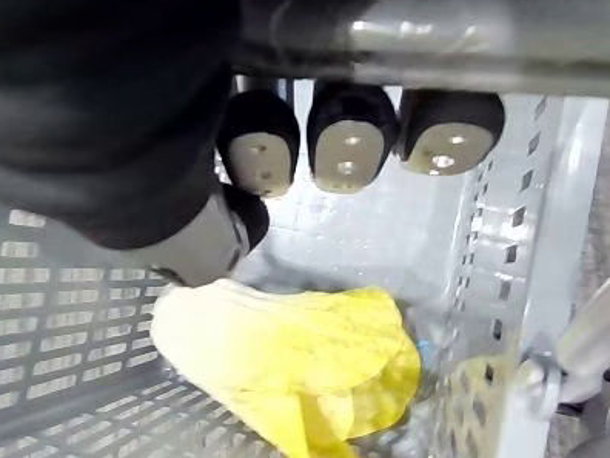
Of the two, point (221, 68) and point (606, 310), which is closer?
point (221, 68)

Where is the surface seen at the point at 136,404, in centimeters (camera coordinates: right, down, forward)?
(-11.5, 12.0, 31.5)

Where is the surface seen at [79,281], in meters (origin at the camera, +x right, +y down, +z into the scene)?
(-0.143, 0.033, 0.285)

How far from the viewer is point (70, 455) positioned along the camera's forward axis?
24.2 centimetres

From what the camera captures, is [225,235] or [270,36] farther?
[225,235]

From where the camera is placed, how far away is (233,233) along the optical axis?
0.332ft

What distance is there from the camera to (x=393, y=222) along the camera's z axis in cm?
37.4

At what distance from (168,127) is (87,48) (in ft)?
0.05

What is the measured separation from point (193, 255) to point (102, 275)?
9.49 inches

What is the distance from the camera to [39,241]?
0.26 m

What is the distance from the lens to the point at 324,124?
0.09 meters

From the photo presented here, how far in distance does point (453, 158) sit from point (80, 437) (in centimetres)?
25.7

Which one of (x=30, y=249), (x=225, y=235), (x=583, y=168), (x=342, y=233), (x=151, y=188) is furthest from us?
(x=342, y=233)

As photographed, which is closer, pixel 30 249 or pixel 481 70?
pixel 481 70

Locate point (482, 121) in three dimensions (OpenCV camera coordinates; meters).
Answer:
(0.032, -0.020, 0.088)

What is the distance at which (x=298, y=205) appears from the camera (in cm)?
39.1

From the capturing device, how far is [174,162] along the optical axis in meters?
0.07

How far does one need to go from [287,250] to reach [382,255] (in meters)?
0.08

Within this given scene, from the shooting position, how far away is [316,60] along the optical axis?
64 millimetres

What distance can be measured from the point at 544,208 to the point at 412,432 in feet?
0.74

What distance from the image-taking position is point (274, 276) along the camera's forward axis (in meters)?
0.39

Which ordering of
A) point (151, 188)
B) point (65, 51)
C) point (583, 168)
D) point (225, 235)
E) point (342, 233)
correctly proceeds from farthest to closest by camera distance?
1. point (342, 233)
2. point (583, 168)
3. point (225, 235)
4. point (151, 188)
5. point (65, 51)
